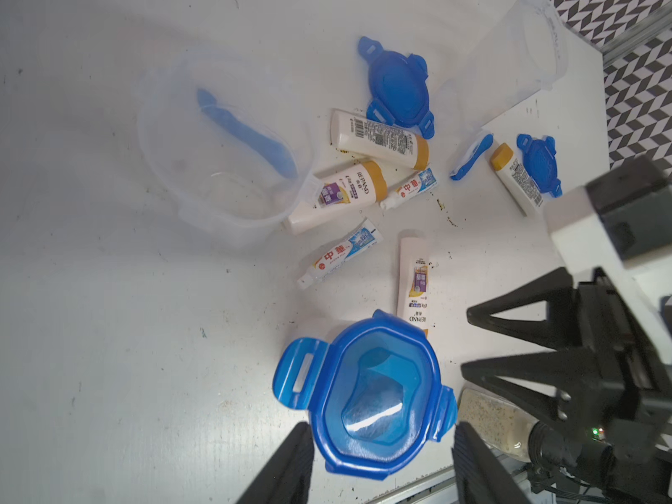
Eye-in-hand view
- Is the spot at column 520, row 139 less than 600 millimetres away from where the picture was taken? (Y/N)
- Y
- What's the camera's distance to the spot at column 246, row 382? Roughly is fine. Spell it out.
- Two hundred sixty-nine millimetres
- Estimate the extra distance from the camera to the spot at column 662, row 90 compared with the spot at column 327, row 420. Roughly is fine. Spell it out.
- Three hundred eighty-seven millimetres
- From this vantage point, how far off is the spot at column 425, row 468? Roughly is fine. Spell it out.
- Three hundred twenty-three millimetres
- The spot at column 205, row 142 is how far from the camera? Roughly is fine. Spell it out.
- Two hundred eighty-three millimetres
- Determine whether the spot at column 280, row 242 is positioned at a distance of less than 400 millimetres from the camera. (Y/N)
- Y
